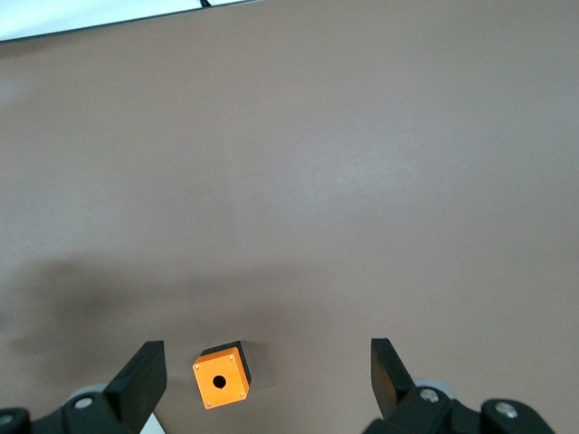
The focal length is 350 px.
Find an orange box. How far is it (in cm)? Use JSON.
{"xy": [222, 372], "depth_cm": 56.7}
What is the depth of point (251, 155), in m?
0.62
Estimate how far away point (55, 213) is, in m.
0.64
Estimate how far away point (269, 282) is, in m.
0.63
